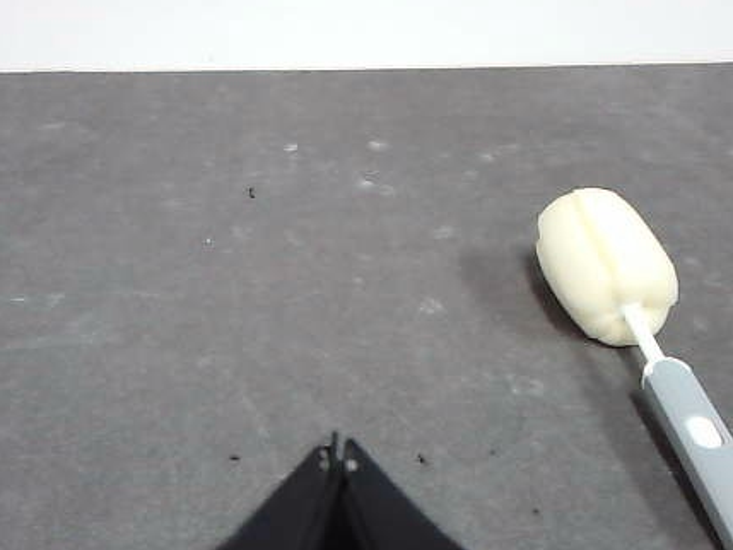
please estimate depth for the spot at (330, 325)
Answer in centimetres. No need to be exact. 37 centimetres
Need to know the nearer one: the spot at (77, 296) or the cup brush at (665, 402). The cup brush at (665, 402)
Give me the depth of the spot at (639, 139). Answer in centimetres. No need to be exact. 60 centimetres
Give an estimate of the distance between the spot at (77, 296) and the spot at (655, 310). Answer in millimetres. 278 millimetres
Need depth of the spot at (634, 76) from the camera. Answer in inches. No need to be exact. 29 inches
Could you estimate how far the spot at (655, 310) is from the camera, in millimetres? 353 millimetres
